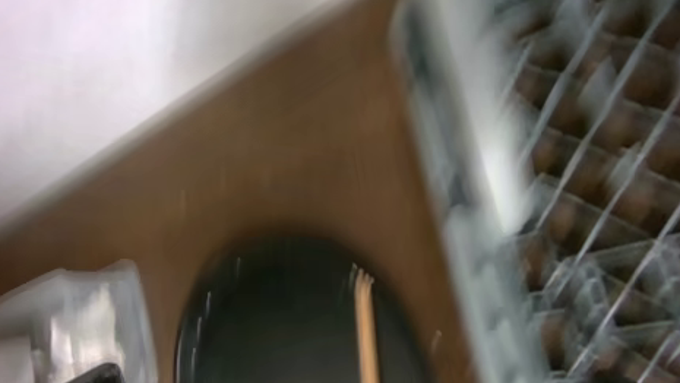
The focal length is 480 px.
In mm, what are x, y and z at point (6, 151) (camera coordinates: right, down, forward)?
(-465, -56, 671)

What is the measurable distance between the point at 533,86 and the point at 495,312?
0.609 ft

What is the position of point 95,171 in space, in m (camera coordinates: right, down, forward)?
(-0.391, -0.031, 0.768)

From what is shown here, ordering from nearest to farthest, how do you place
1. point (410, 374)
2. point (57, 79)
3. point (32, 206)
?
point (410, 374) < point (57, 79) < point (32, 206)

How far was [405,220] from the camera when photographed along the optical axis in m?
0.458

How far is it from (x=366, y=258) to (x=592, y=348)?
21.6 centimetres

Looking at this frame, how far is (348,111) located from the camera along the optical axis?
0.504m

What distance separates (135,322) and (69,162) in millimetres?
281

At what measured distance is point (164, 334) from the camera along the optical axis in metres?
0.643

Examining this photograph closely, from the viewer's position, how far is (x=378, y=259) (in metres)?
0.470

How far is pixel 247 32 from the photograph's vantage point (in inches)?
21.26

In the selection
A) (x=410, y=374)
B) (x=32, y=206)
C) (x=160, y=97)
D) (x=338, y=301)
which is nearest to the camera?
(x=410, y=374)

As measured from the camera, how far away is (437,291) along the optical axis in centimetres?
43.3

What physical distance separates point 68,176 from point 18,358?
1.048ft

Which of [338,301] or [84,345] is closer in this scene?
[338,301]

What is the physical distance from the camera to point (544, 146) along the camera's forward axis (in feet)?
1.238

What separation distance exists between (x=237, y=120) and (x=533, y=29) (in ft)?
1.163

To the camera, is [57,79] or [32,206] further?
[32,206]

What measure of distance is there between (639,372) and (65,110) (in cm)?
67.1

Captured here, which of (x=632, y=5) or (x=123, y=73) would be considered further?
(x=123, y=73)

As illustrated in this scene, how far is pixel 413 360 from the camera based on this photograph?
433 mm

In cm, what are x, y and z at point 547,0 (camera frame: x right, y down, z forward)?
(15.9, -14.6, 36.6)

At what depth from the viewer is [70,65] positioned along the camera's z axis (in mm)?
524
